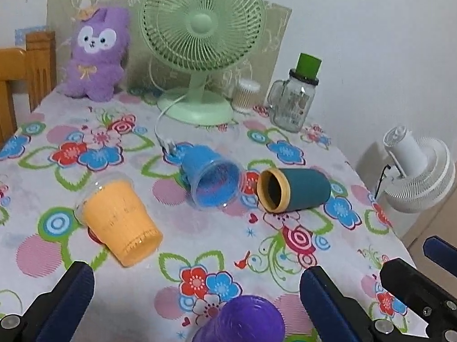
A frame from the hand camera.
The physical width of the blue cup near (223, 181) comes out to 7.4 centimeters.
The distance between the lens and the purple plush toy near (94, 71) is 53.8 centimeters.
The blue cup near (223, 181) sits 41.0 centimeters from the camera.
